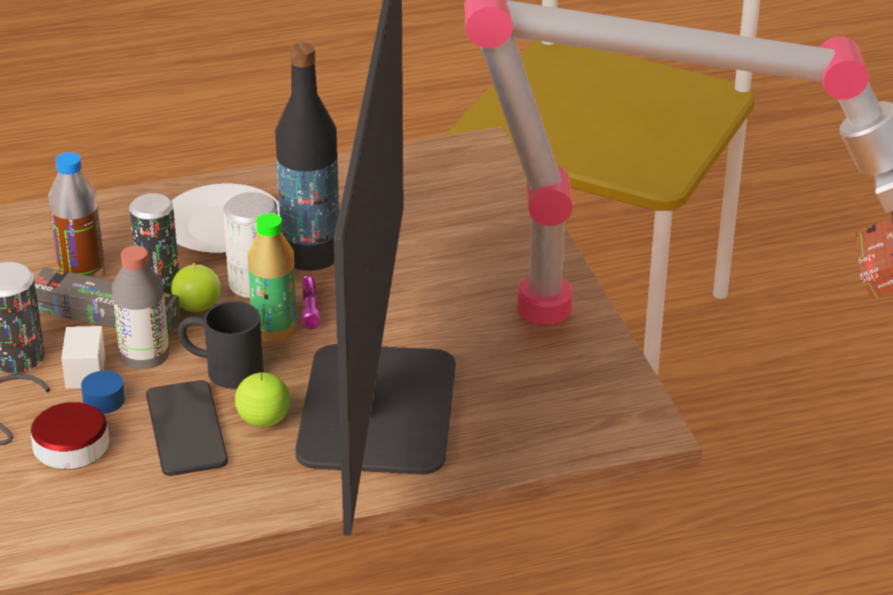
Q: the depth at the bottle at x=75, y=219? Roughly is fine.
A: 8 ft.
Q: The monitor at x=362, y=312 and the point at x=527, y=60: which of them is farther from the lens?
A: The point at x=527, y=60.
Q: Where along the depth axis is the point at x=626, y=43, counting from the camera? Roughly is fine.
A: 7 ft.
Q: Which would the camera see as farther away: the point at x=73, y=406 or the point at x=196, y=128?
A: The point at x=196, y=128.
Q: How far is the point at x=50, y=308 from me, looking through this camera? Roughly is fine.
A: 8 ft.
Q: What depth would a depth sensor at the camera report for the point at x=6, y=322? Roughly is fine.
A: 8 ft.
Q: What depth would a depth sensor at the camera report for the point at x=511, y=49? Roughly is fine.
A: 7 ft.
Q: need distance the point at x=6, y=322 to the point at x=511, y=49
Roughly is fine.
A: 2 ft.
